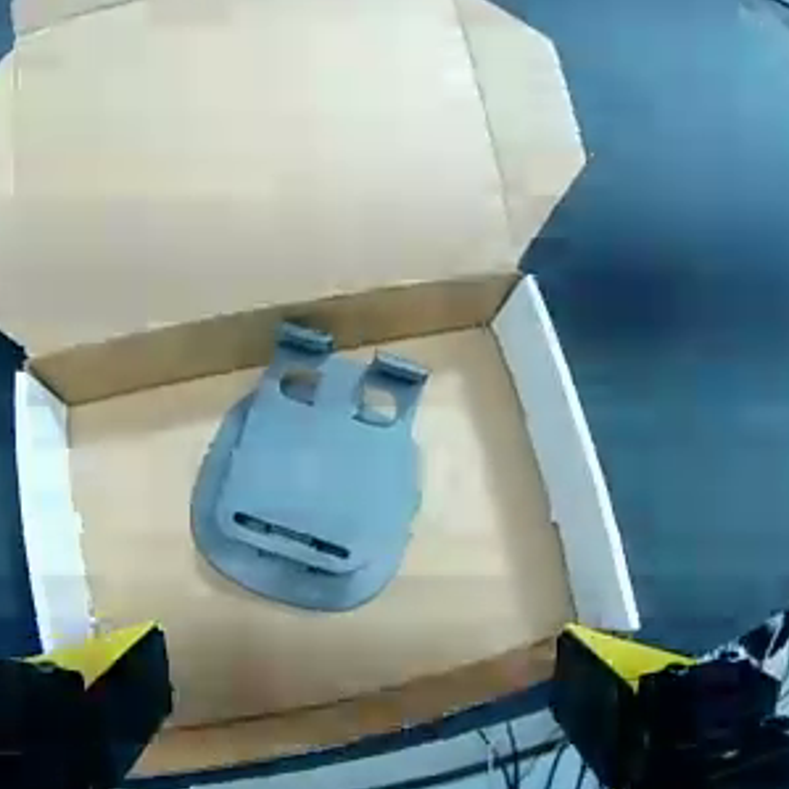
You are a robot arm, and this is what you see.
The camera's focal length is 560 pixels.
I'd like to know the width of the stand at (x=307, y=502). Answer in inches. My estimate is 3.2 in.
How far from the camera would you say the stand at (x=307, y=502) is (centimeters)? 19.0 cm, roughly.
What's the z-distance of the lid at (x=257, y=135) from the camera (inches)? Somewhere near 7.4 in.
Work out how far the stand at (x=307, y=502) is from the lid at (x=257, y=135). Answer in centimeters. Best guess: 13.9 cm.
